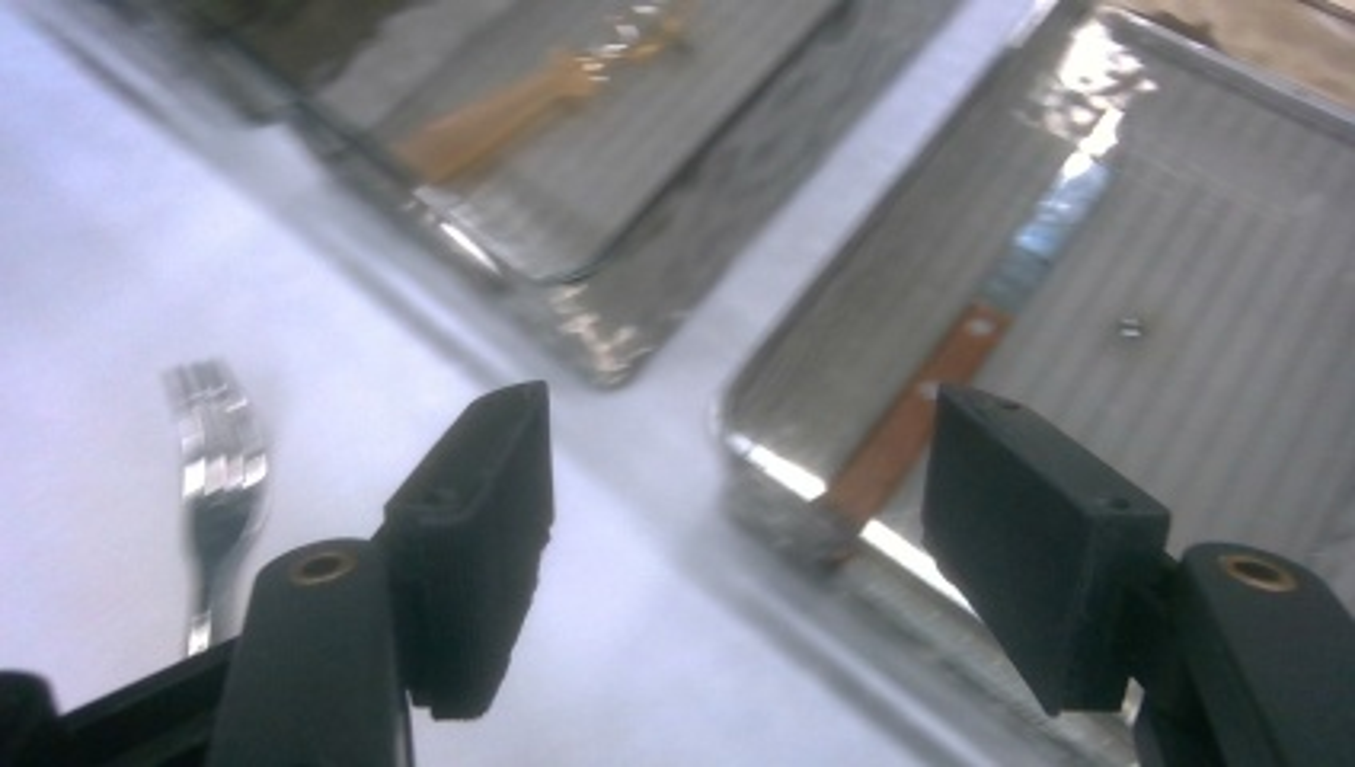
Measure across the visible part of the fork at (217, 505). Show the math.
Physical span ≈ 2.5 cm
Endpoints: (184, 508), (261, 502)
Span in pixels = √((261 − 184)² + (508 − 502)²) = 77 px
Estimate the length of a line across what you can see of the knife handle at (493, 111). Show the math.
Physical span ≈ 1.9 cm
Endpoints: (485, 96), (509, 141)
Span in pixels = √((509 − 485)² + (141 − 96)²) = 51 px
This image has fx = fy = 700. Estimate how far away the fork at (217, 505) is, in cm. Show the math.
Depth = focal length × physical span / span in pixels = 700 × 2.5 / 77 = 22.7 cm
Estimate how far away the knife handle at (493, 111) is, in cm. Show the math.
Depth = focal length × physical span / span in pixels = 700 × 1.9 / 51 = 26.1 cm
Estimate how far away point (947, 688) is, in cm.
19.2
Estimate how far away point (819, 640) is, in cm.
19.9
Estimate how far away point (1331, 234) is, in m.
0.24
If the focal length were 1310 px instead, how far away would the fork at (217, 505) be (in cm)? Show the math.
Depth = focal length × physical span / span in pixels = 1310 × 2.5 / 77 = 42.5 cm
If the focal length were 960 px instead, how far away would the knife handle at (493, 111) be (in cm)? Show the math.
Depth = focal length × physical span / span in pixels = 960 × 1.9 / 51 = 35.8 cm
